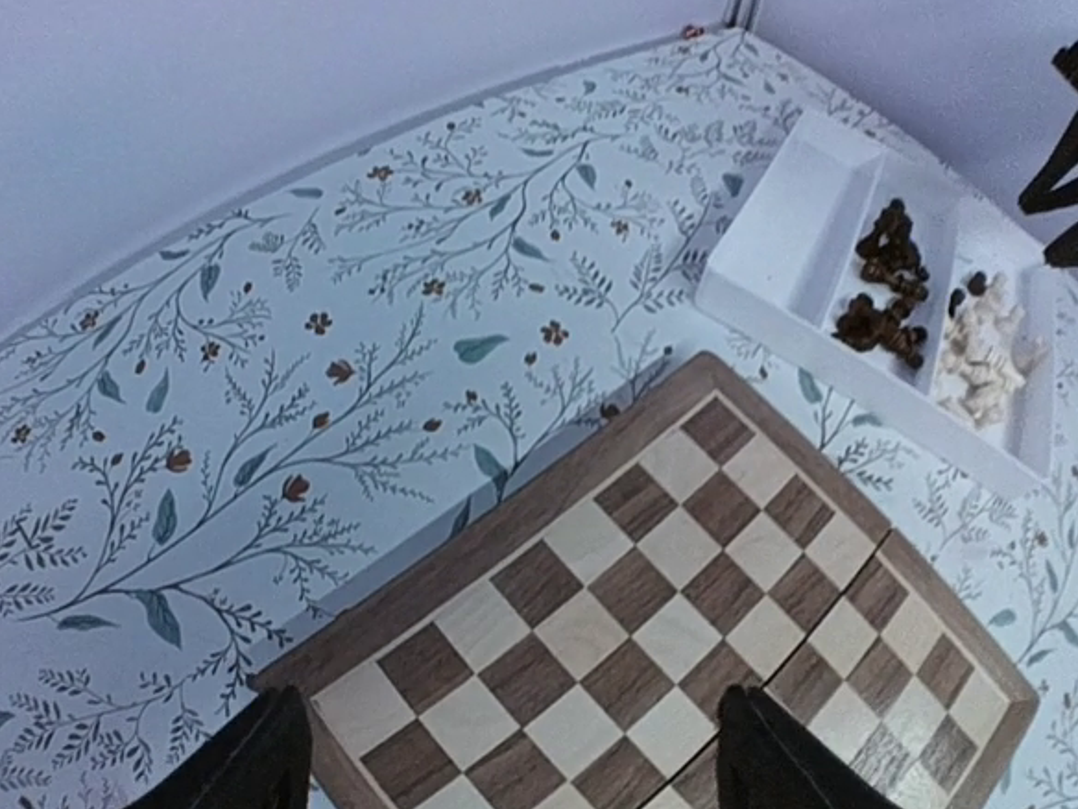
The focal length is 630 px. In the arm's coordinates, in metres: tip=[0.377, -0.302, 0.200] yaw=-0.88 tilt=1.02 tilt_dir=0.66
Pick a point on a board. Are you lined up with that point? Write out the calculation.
Board: pixel (514, 700)
Spot straight below the gripper: (493, 749)
Error right in the picture ≈ 0.008 m
Error up in the picture ≈ 0.021 m
Picture right, in the arm's axes = (cos(yaw), sin(yaw)) = (cos(-0.88), sin(-0.88)) = (0.637, -0.771)
Picture up, in the arm's axes = (-sin(yaw), cos(yaw)) = (0.771, 0.637)
Move = error right × picture right + error up × picture up = 0.008 × (0.637, -0.771) + 0.021 × (0.771, 0.637) = (0.021, 0.007) m
Goal = tip + move = (0.377, -0.302) + (0.021, 0.007) = (0.398, -0.295) m
Distance to move = √(0.021² + 0.007²) = 0.022 m
Lined up (within 0.02 m)? 0.022 ≥ 0.02, so no
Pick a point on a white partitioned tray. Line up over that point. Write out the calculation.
White partitioned tray: pixel (781, 276)
Spot straight below the gripper: (493, 749)
Error right in the picture ≈ 0.195 m
Error up in the picture ≈ 0.286 m
Picture right, in the arm's axes = (cos(yaw), sin(yaw)) = (cos(-0.88), sin(-0.88)) = (0.637, -0.771)
Picture up, in the arm's axes = (-sin(yaw), cos(yaw)) = (0.771, 0.637)
Move = error right × picture right + error up × picture up = 0.195 × (0.637, -0.771) + 0.286 × (0.771, 0.637) = (0.345, 0.032) m
Goal = tip + move = (0.377, -0.302) + (0.345, 0.032) = (0.722, -0.270) m
Distance to move = √(0.345² + 0.032²) = 0.346 m
Lined up before the move (within 0.02 m)? 0.346 ≥ 0.02, so no
